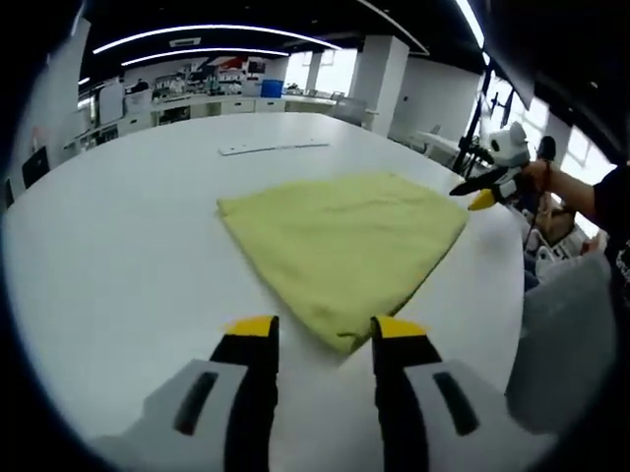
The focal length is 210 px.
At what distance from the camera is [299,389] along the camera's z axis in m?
0.105

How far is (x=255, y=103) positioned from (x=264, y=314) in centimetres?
244.8

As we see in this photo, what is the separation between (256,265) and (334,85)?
570.6cm

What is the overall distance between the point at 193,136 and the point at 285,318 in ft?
2.041

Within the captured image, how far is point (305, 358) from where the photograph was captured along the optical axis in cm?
12.4

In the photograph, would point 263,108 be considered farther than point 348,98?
No

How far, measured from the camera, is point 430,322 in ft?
0.526

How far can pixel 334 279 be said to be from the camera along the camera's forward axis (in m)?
0.183

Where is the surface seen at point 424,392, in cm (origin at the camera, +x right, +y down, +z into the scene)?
(3.4, 5.4, 4.9)

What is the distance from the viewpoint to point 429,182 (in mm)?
476

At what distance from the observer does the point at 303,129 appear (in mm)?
664

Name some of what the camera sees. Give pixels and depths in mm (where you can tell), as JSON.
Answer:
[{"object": "large round white counter", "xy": [118, 246]}, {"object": "pale yellow-green cloth garment", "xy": [345, 241], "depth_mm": 227}, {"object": "thin pale strip", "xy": [274, 147], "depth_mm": 452}]

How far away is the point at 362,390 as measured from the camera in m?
0.108

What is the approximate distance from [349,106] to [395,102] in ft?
6.414

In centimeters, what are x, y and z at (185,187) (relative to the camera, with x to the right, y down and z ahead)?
(-21.4, -7.1, 26.8)

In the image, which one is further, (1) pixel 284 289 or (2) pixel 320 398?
(1) pixel 284 289

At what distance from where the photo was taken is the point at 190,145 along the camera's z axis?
1.408 feet

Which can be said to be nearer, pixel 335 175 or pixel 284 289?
pixel 284 289
